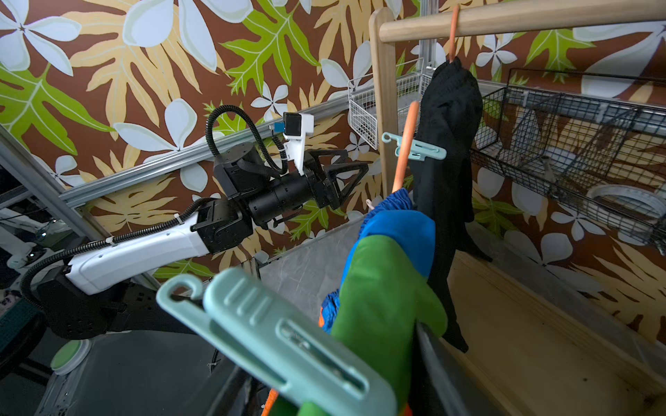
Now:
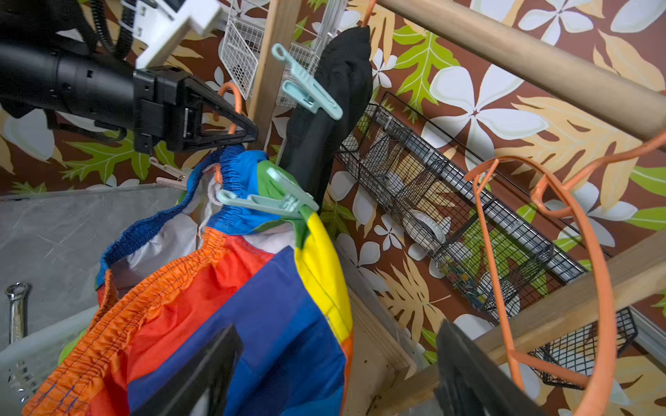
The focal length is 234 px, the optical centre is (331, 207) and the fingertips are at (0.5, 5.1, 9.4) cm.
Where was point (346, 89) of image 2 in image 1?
[446, 129]
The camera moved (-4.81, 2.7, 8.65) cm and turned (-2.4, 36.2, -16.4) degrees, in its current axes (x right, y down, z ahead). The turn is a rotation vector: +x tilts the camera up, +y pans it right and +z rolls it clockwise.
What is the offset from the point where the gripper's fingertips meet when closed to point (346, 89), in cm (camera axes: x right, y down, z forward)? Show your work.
Match in image 1: (446, 129)
Lens distortion: small
Without the rotation = (446, 129) rotated by (2.4, -36.2, 16.4) degrees = (309, 139)
Disparity in y = 139 - 89 = 50 px
Pixels from centre = 139 - 207 = -68 px
Depth = (focal length * move down - pixels from centre * move ahead) / disparity = (234 * 2.7 - (-68) * 8.65) / 50 = (631.8 - (-588.2)) / 50 = 1220 / 50 = 24.4 cm
Right of the camera: about 1.6 cm
Down from the camera: about -11.5 cm
Offset = (right, down, depth) - fingertips = (1.6, -11.5, 24.4) - (0.5, 5.1, 9.4) = (1.1, -16.6, 15.0) cm
Between the fingers? no
